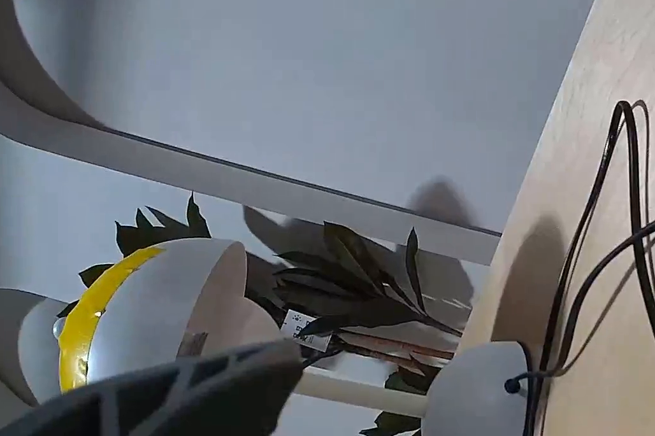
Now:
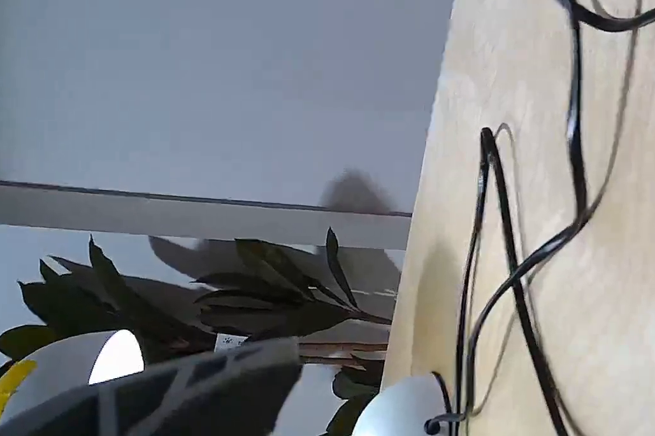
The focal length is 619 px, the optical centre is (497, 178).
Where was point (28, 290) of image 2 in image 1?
[123, 232]
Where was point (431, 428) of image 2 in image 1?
[511, 386]
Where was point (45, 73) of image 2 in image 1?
[176, 37]
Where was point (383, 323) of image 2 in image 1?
[445, 330]
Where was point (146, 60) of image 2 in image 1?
[272, 41]
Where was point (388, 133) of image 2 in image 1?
[483, 147]
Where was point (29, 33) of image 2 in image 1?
out of view
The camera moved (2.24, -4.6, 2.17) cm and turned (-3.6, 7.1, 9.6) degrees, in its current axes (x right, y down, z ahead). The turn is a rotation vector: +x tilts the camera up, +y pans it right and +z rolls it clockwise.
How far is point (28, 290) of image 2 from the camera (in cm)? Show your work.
In image 1: (123, 232)
Lens distortion: too large to triangulate
Estimated depth ≈ 122.0 cm
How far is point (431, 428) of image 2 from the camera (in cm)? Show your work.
In image 1: (511, 386)
Lens distortion: small
Corrected for the turn = (511, 386) rotated by (3.6, -7.1, -9.6) degrees = (466, 345)
Shift in y = 345 − 428 = -83 px
Pixels from centre = 345 − 178 = 167 px
Depth = (focal length × move down − pixels from centre × move ahead) / shift = (619 × (-4.6) − 167 × 2.17) / (-83) = (-2847.4 − 362.39) / (-83) = -3209.79 / (-83) = 38.7 cm
